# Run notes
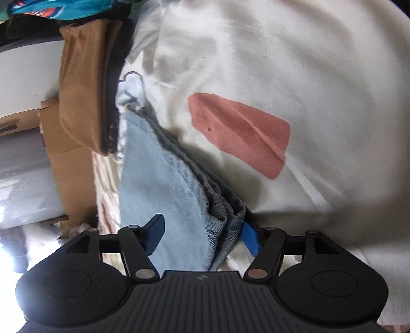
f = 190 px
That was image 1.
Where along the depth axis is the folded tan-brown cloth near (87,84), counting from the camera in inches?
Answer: approx. 10.6 inches
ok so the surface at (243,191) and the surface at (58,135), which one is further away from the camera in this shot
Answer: the surface at (58,135)
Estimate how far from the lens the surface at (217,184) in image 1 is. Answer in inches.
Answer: approx. 6.3 inches
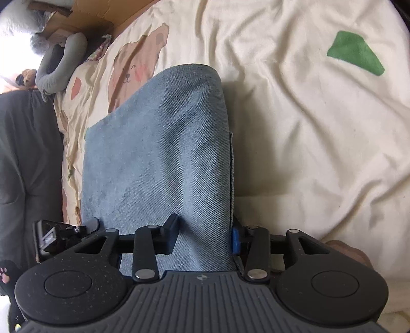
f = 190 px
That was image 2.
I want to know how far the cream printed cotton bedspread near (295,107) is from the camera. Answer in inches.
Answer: approx. 5.6 inches
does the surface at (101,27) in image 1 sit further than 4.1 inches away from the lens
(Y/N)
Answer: Y
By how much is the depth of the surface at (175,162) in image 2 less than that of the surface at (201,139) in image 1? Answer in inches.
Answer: 0.9 inches
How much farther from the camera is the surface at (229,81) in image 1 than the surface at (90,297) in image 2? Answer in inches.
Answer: 3.4 inches
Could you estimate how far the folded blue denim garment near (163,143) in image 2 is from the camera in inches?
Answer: approx. 6.2 inches
